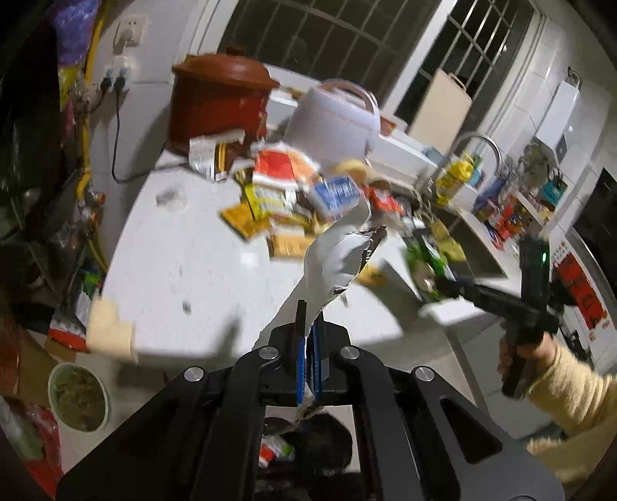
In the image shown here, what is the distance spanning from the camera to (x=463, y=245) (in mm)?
903

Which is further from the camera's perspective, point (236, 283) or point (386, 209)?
point (386, 209)

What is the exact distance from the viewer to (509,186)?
0.954 metres

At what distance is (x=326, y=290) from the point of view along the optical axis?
99 mm

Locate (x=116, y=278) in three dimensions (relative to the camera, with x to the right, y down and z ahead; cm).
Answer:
(-20.9, 3.0, 19.2)

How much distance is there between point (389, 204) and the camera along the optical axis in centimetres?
46.2

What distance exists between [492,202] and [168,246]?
1.425 m

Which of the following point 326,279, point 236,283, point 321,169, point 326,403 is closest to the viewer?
point 326,403

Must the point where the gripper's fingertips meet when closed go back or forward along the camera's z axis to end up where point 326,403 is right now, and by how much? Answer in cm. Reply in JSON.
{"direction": "back", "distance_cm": 6.3}

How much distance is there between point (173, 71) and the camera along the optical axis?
27.6 cm

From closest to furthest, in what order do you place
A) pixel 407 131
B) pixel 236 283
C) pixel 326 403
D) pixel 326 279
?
pixel 326 403
pixel 326 279
pixel 236 283
pixel 407 131

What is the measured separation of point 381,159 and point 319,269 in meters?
0.771

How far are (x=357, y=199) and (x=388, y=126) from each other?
47.1cm

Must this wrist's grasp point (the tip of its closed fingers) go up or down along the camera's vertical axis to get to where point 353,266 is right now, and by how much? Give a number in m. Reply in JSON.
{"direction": "up", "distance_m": 0.028}

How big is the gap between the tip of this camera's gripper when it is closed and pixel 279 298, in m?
0.143

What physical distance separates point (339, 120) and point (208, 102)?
0.255 m

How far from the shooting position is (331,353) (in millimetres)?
83

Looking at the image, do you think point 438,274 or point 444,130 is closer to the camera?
point 438,274

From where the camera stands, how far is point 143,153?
51.5 centimetres

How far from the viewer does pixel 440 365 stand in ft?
3.960

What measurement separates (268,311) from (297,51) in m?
0.869

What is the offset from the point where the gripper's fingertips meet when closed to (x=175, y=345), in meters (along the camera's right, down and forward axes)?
(-0.125, 0.053, 0.051)

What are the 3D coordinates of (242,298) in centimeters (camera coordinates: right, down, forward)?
(-7.4, 5.2, 24.9)

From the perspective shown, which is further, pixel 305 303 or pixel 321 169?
pixel 321 169

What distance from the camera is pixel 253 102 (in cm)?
36.3

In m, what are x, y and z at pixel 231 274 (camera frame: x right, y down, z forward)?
(-0.091, 0.027, 0.264)

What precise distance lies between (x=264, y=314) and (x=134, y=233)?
0.196 meters
